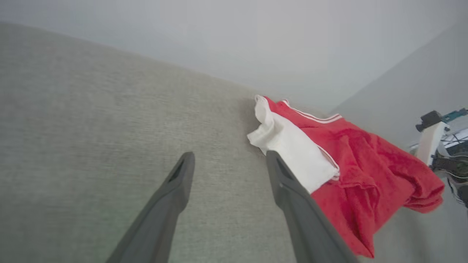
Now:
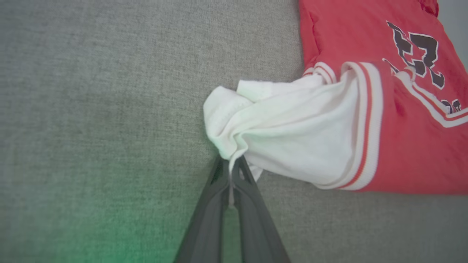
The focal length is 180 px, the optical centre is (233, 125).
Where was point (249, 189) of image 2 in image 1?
moved
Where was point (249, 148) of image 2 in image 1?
moved
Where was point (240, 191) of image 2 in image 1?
moved
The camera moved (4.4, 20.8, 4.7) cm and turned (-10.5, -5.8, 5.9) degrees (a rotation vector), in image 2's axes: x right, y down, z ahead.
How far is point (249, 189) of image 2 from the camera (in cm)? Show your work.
Match in image 1: it moved, so can't triangulate
Depth by eye ≈ 7.0 cm
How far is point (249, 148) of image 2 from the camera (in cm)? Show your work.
Match in image 1: it moved, so can't triangulate
Depth by eye ≈ 8.8 cm
